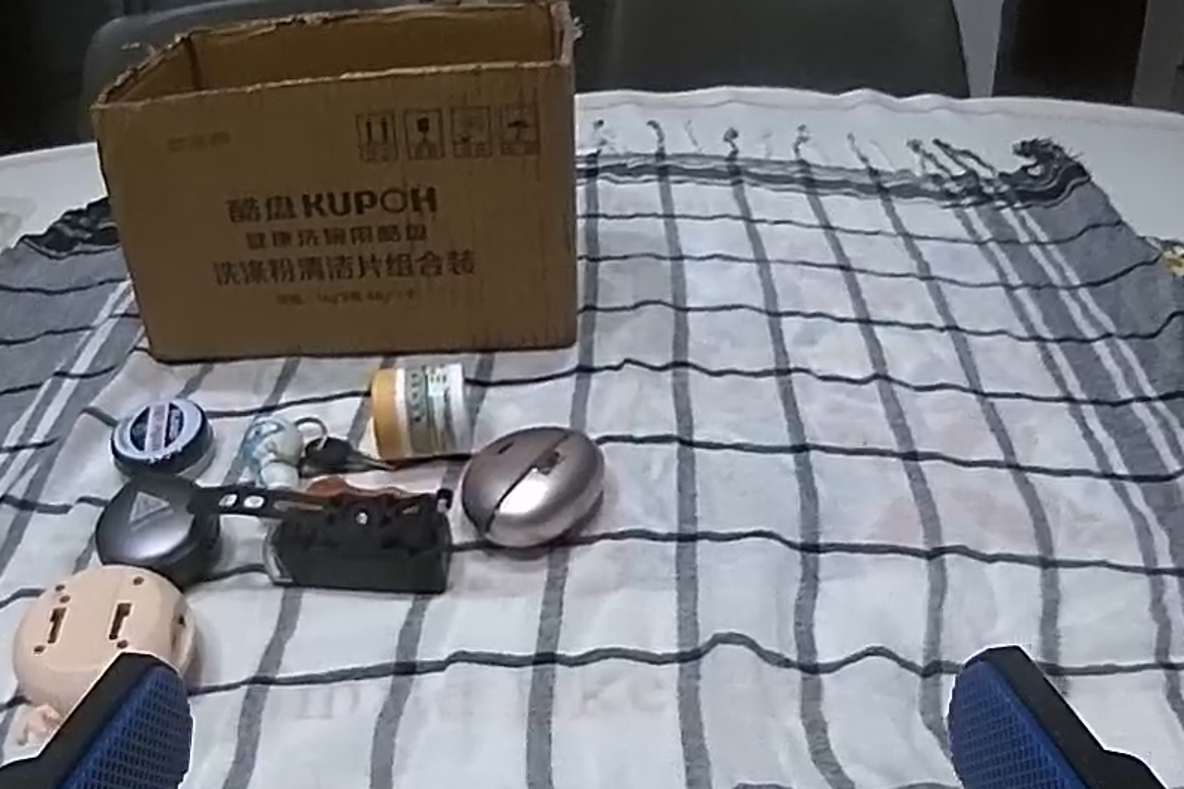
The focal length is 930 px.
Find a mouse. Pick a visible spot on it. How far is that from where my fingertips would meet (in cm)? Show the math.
Where the fingertips would meet: pixel (573, 647), depth ≈ 12.9 cm
Mouse: pixel (532, 487), depth ≈ 34.7 cm
Forward = object depth − fingertip depth = 34.7 − 12.9 = 21.8 cm
Right of the fingertips ≈ -1.4 cm
Down from the fingertips ≈ -0.1 cm
Straight-line distance = √(forward² + right² + down²) = √(21.8² + (-1.4)² + (-0.1)²) = 21.8 cm
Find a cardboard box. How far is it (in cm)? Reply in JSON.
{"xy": [340, 183], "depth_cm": 40.6}
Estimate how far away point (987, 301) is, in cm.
49.6
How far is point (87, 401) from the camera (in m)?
0.45
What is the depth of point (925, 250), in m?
0.55
